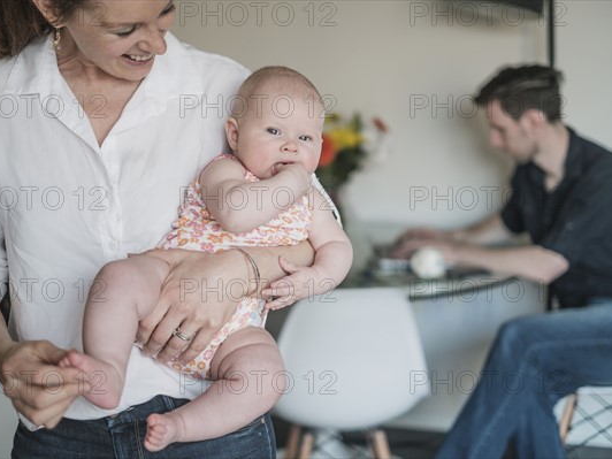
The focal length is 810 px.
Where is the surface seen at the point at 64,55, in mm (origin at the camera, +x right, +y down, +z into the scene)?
(-383, -276, 1276)

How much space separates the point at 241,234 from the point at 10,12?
0.50 meters

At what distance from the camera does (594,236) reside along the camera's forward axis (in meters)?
2.79

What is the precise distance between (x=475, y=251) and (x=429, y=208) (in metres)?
0.62

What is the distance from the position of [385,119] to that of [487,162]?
46cm

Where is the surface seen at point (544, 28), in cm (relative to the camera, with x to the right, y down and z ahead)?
(96, -81, 326)

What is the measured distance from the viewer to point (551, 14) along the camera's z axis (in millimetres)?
3075

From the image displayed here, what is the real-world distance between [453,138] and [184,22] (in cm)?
129

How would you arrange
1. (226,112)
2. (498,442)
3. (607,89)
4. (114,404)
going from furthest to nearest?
(607,89) > (498,442) > (226,112) > (114,404)

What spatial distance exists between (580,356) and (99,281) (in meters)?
1.87

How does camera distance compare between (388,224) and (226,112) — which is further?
(388,224)

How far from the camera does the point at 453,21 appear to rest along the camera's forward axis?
10.9 ft

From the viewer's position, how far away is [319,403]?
8.08 ft

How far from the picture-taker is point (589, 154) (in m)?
2.87

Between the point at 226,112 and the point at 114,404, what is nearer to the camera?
the point at 114,404

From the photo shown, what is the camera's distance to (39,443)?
1203mm

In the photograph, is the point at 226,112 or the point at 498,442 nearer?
the point at 226,112

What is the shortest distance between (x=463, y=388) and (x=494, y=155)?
3.35ft

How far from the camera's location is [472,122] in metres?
3.38

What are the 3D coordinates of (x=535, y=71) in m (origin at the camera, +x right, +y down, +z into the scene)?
(0.83, -0.57, 2.95)

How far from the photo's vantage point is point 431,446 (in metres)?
3.34

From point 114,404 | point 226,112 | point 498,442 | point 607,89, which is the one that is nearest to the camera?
point 114,404

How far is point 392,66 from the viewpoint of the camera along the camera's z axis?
11.2 ft
